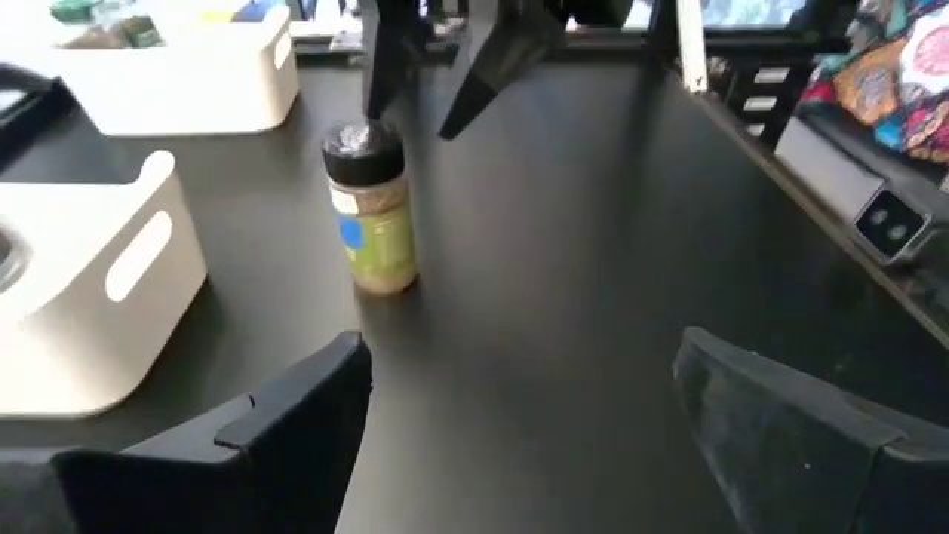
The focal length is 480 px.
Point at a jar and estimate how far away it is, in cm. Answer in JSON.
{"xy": [371, 208], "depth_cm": 26.9}
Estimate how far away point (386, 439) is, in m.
0.248
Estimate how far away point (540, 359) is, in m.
0.285
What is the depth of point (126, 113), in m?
0.449
